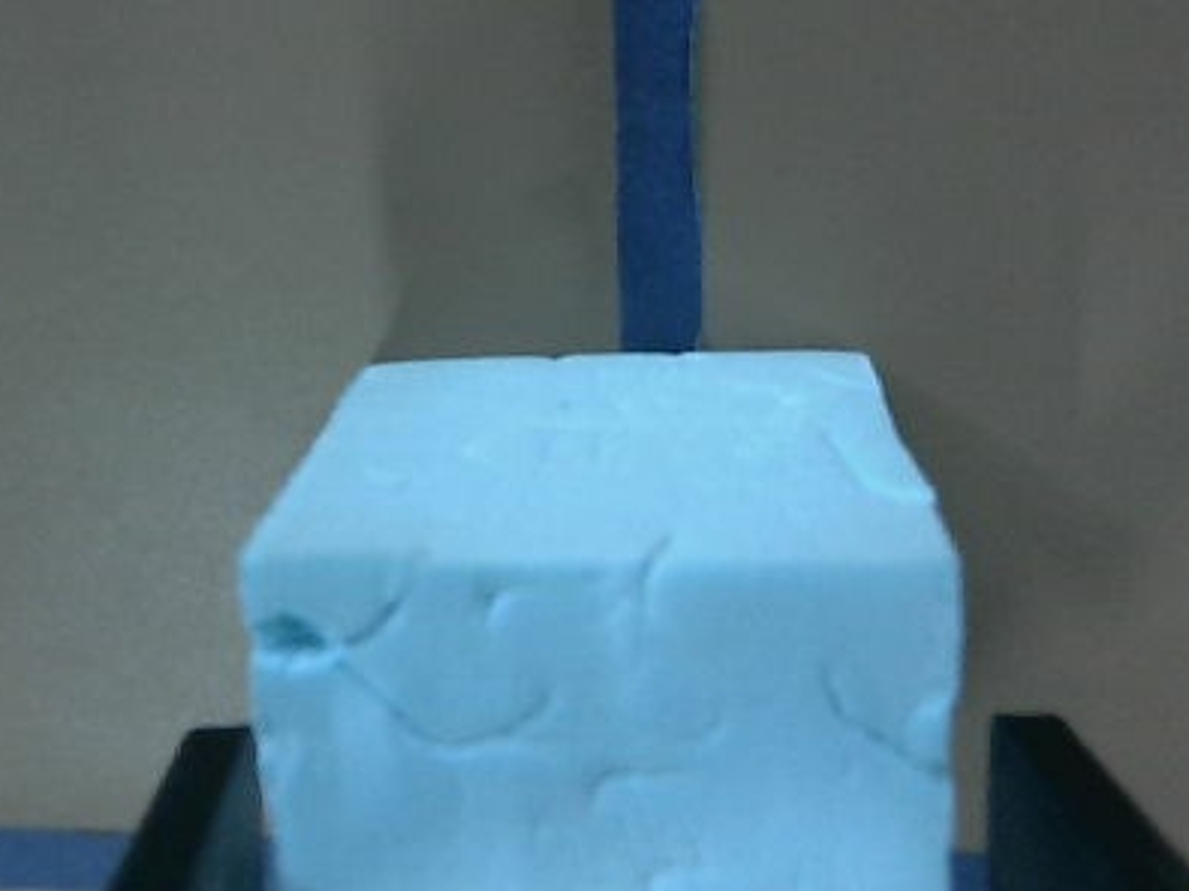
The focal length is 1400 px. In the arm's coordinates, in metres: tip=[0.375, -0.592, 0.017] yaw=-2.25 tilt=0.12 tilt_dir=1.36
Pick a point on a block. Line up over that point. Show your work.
Block: at (606, 624)
Where the gripper would land: (626, 691)
Offset right in the picture ≈ 0.001 m
Offset up in the picture ≈ 0.037 m
Picture right, in the arm's axes = (cos(yaw), sin(yaw)) = (cos(-2.25), sin(-2.25)) = (-0.628, -0.778)
Picture up, in the arm's axes = (-sin(yaw), cos(yaw)) = (0.778, -0.628)
Move = offset right × picture right + offset up × picture up = 0.001 × (-0.628, -0.778) + 0.037 × (0.778, -0.628) = (0.028, -0.024) m
Goal = tip + move = (0.375, -0.592) + (0.028, -0.024) = (0.403, -0.616) m
Distance to move = √(0.028² + (-0.024)²) = 0.037 m
Lined up before moving (within 0.02 m)? 0.037 ≥ 0.02, so no
